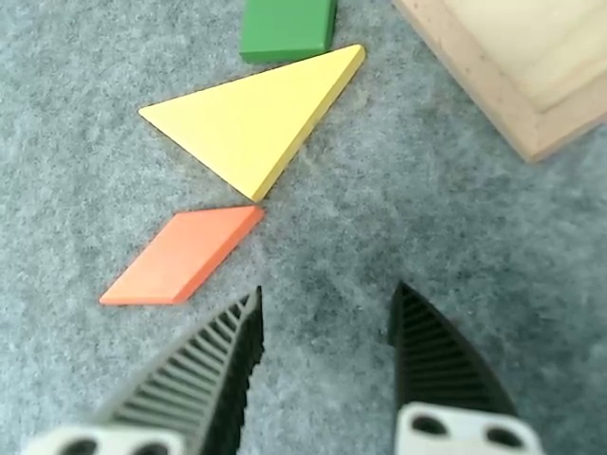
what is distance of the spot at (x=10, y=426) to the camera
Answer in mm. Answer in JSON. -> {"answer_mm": 185}
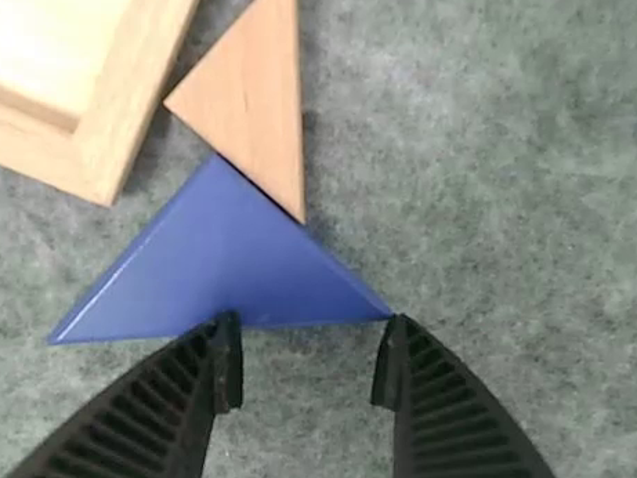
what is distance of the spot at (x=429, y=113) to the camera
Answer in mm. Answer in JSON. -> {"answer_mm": 127}
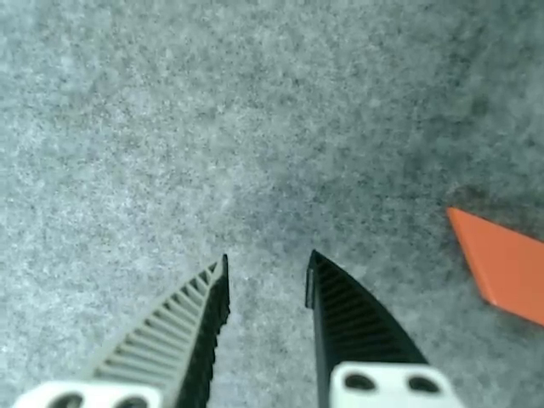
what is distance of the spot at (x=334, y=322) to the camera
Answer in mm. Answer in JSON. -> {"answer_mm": 98}
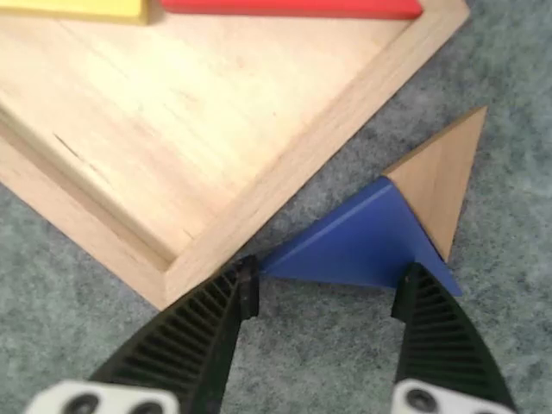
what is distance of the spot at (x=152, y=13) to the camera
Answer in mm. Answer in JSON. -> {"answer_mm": 105}
